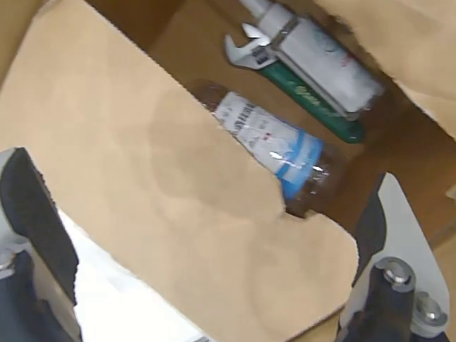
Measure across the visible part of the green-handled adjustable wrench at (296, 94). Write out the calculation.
Actual size: about 12.8 cm
Opposite edges: (245, 46), (348, 143)
Size in the image = sqrt((348 - 245)^2 + (143 - 46)^2) = 141 px
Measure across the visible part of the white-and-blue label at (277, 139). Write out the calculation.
Actual size: about 8.6 cm
Opposite edges: (239, 95), (309, 176)
Size in the image = sqrt((309 - 239)^2 + (176 - 95)^2) = 107 px
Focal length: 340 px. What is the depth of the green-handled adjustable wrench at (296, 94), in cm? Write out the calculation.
Distance from the camera = focal length * actual size / size in the image = 340 * 12.8 / 141 = 30.9 cm
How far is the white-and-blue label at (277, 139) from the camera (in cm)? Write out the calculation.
Distance from the camera = focal length * actual size / size in the image = 340 * 8.6 / 107 = 27.3 cm
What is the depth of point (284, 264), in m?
0.192
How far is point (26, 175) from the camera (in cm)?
10.6
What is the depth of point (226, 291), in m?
0.205
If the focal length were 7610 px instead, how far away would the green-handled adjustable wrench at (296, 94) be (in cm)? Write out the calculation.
Distance from the camera = focal length * actual size / size in the image = 7610 * 12.8 / 141 = 690.8 cm
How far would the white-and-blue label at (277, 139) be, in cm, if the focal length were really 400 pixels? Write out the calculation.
Distance from the camera = focal length * actual size / size in the image = 400 * 8.6 / 107 = 32.1 cm
